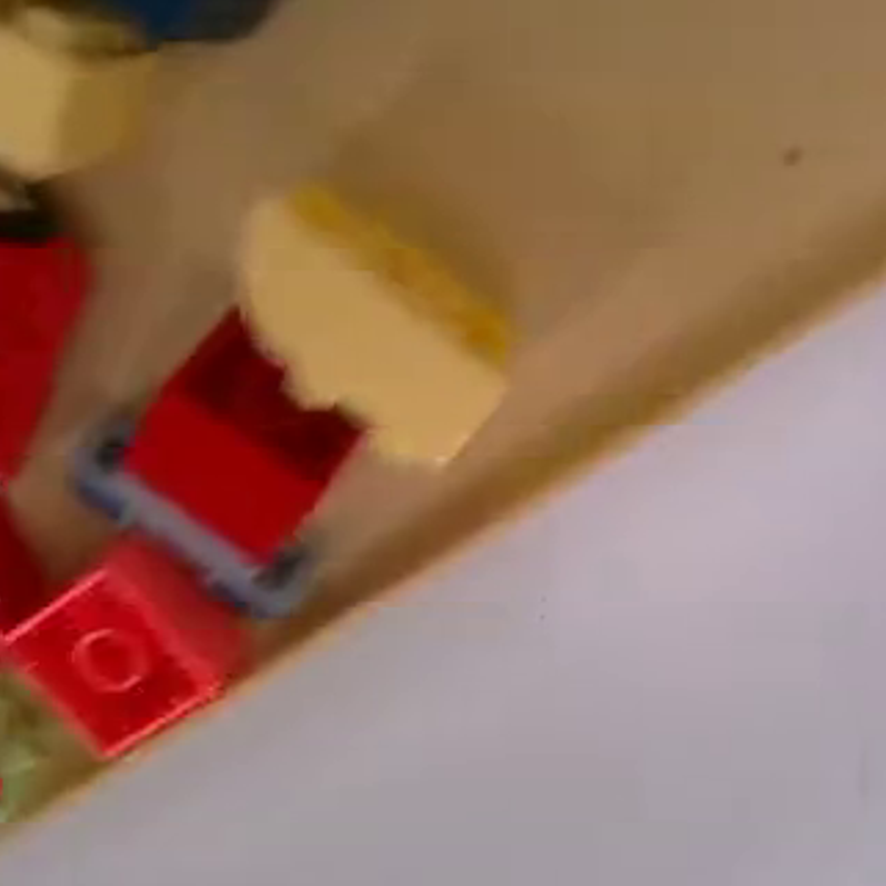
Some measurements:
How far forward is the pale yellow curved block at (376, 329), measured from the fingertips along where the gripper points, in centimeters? Roughly 8 cm.
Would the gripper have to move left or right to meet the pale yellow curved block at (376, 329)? Easy: left.
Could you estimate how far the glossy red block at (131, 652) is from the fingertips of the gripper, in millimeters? Close to 129 mm.
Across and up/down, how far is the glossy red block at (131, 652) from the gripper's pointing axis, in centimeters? Move the gripper 6 cm left and 7 cm down.
